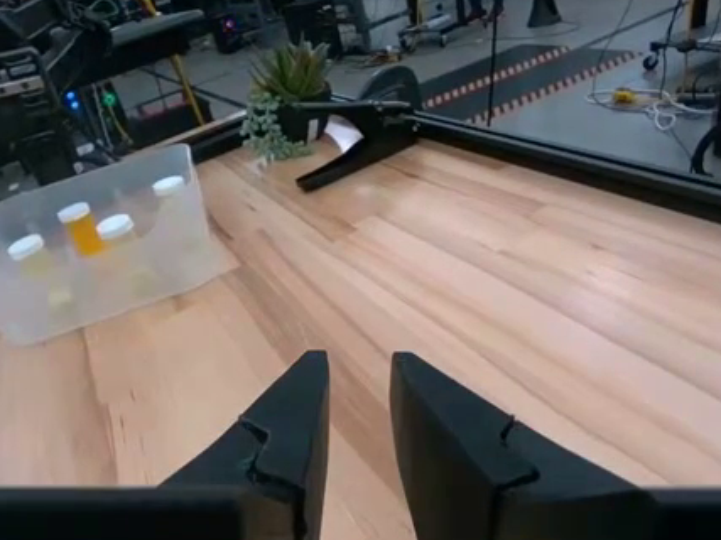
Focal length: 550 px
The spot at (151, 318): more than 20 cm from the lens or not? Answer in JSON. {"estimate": true}
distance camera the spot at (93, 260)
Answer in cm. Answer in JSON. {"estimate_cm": 39.4}
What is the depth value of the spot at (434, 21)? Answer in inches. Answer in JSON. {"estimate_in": 187.2}
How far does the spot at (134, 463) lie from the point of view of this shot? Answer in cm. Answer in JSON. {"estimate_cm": 28.8}
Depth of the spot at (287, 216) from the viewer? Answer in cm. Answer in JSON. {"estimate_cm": 51.4}
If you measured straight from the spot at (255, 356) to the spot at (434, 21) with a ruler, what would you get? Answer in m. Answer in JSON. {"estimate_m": 4.968}
